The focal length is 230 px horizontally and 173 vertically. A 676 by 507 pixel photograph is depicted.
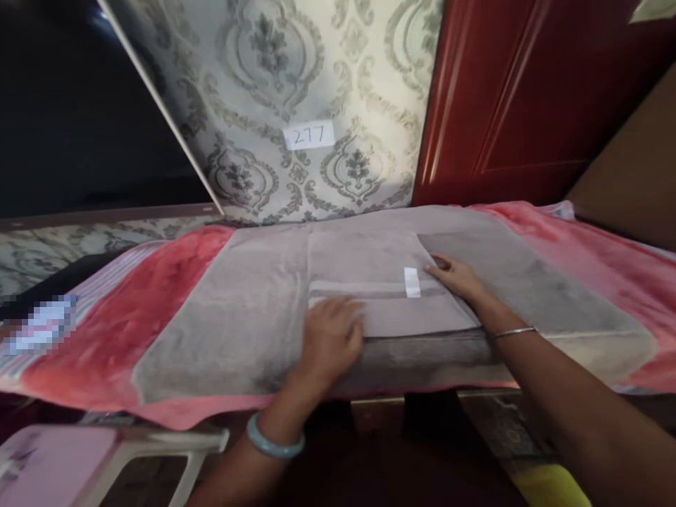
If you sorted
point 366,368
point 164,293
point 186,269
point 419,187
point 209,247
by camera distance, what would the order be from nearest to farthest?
point 366,368 → point 164,293 → point 186,269 → point 209,247 → point 419,187

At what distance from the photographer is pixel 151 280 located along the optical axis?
1.778 ft

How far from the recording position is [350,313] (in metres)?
0.31

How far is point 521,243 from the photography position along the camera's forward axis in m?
0.56

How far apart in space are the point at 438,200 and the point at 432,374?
0.65 meters

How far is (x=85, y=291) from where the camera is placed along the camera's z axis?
564mm

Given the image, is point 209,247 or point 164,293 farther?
point 209,247

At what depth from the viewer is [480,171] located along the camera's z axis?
27.33 inches

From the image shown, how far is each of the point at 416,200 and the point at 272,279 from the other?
22.27 inches

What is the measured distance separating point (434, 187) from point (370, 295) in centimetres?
53.4

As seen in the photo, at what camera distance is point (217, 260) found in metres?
0.60

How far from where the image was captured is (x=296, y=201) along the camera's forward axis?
28.84 inches

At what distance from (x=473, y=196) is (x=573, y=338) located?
0.57m

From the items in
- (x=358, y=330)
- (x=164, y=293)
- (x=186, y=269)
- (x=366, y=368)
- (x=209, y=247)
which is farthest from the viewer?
(x=209, y=247)

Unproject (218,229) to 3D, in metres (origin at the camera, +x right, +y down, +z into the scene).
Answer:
(-0.377, -0.099, 0.691)

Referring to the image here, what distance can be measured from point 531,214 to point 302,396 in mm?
779

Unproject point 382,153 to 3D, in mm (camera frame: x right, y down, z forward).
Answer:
(122, -367, 646)

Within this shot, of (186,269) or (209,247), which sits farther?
(209,247)

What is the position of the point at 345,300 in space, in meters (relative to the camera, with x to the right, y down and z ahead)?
(0.011, 0.094, 0.344)

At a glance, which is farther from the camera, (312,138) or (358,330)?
(312,138)

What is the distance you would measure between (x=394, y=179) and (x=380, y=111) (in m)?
0.22

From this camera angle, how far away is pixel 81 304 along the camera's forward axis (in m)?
0.52

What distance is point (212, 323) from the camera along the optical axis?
1.366 feet
